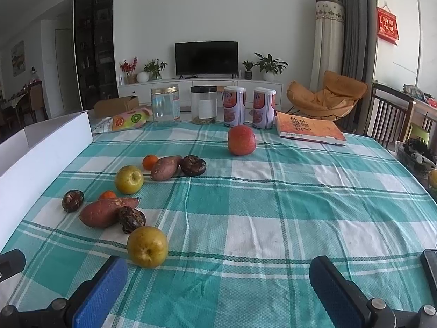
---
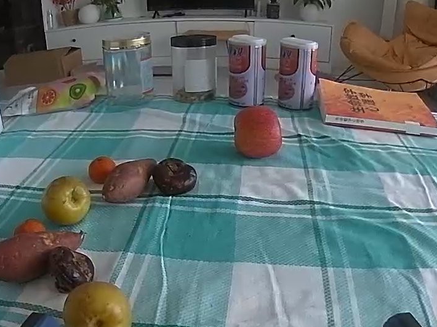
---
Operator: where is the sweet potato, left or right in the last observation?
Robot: left
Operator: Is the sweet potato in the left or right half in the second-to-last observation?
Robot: left
